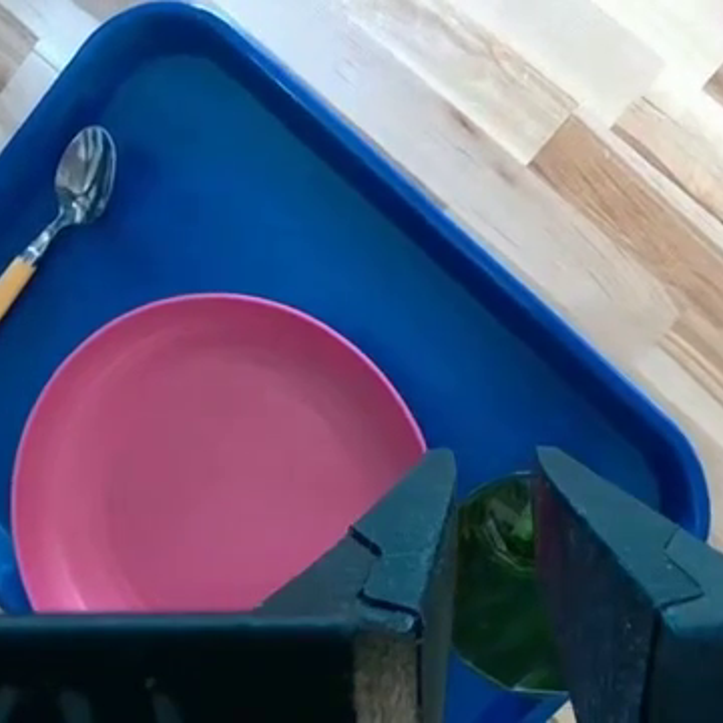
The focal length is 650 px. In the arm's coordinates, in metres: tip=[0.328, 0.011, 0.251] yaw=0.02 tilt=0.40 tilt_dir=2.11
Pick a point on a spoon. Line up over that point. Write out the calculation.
Spoon: pixel (85, 173)
Going straight down, the gripper lands at: (552, 392)
Gap right in the image ≈ -0.278 m
Gap up in the image ≈ 0.128 m
Image right, in the arm's axes = (cos(yaw), sin(yaw)) = (cos(0.02), sin(0.02)) = (1.000, 0.020)
Image up, in the arm's axes = (-sin(yaw), cos(yaw)) = (-0.020, 1.000)
Move = gap right * image right + gap up * image up = -0.278 * (1.000, 0.020) + 0.128 * (-0.020, 1.000) = (-0.281, 0.122) m
Target = tip + move = (0.328, 0.011) + (-0.281, 0.122) = (0.047, 0.133) m
Length of the move = sqrt((-0.281)^2 + 0.122^2) = 0.306 m
Lined up before the move (within 0.02 m)? 0.306 >= 0.02, so no
